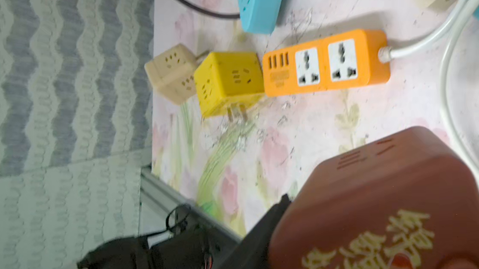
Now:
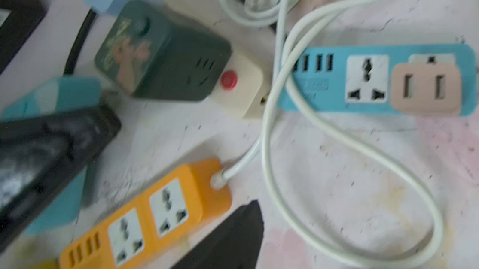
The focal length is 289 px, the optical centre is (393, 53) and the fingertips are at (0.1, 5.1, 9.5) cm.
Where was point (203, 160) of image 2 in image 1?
[374, 30]
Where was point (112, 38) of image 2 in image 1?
out of view
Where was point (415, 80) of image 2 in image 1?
out of view
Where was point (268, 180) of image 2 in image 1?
[440, 84]
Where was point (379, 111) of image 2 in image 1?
out of view
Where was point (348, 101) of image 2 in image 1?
out of view
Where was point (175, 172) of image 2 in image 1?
[352, 32]
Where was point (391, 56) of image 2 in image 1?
out of view
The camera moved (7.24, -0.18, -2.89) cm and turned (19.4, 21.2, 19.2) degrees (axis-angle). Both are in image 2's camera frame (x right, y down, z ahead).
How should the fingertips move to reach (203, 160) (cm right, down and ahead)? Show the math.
Same point in image 1: (374, 30)
Lens distortion: small
With the camera's turn undone = (374, 30) rotated by (-19.4, -21.2, -19.2) degrees = (267, 161)
Parallax in x = 267 - 203 = 64 px
Pixels from centre = 267 - 393 = -126 px
Depth = (focal length * move right - pixels from centre * move ahead) / parallax = (289 * 7.24 - (-126) * (-2.89)) / 64 = (2092.36 - 364.14) / 64 = 1728.22 / 64 = 27.0 cm
Right of the camera: about -17.8 cm
Down from the camera: about 9.3 cm
Offset = (right, down, depth) - fingertips = (-17.8, 9.3, 27.0) - (0.1, 5.1, 9.5) = (-17.9, 4.2, 17.5) cm
Between the fingers? no
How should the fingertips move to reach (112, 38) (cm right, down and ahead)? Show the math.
Same point in image 1: out of view, so can't triangulate
Depth by eye: about 21.2 cm
Right of the camera = (x - centre x) * depth / focal length = (112 - 393) * 21.2 / 289 = -20.6 cm
Down from the camera = (y - centre y) * depth / focal length = (38 - 53) * 21.2 / 289 = -1.1 cm
Offset = (right, down, depth) - fingertips = (-20.6, -1.1, 21.2) - (0.1, 5.1, 9.5) = (-20.7, -6.2, 11.7) cm
Between the fingers? no
